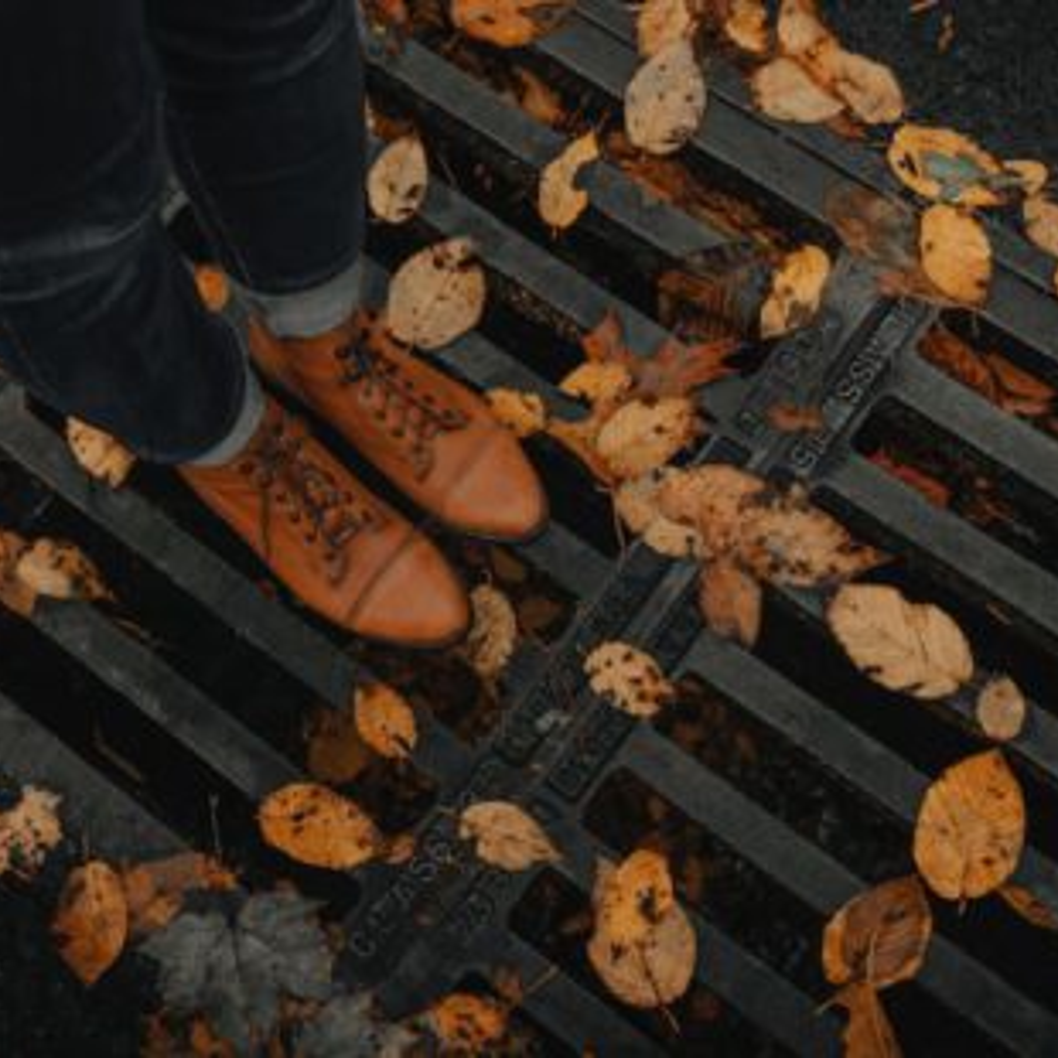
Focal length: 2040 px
Q: wondering how long the brown dried leaf at x=970, y=827 is
Give it in metres.
A: 0.09 m
Q: Calculate the distance from the jeans cuff at x=312, y=305 to the curled dry leaf at x=639, y=933. Give it in metres.
A: 0.42 m
Q: Please work out how wide the brown dried leaf at x=970, y=827 is. Give it in metres.
A: 0.06 m
Q: What's the real length of the curled dry leaf at x=639, y=933, longest dimension? Give it in metres.
A: 0.09 m
Q: the curled dry leaf at x=639, y=933, width
Give it in metres.
A: 0.06 m
Q: How far is the curled dry leaf at x=639, y=933 from me, looking through this camera? Give it in metres.
A: 1.20 m
Q: So how far is the brown dried leaf at x=970, y=827 from the brown leather boot at x=411, y=428? Give it in metres.
A: 0.42 m
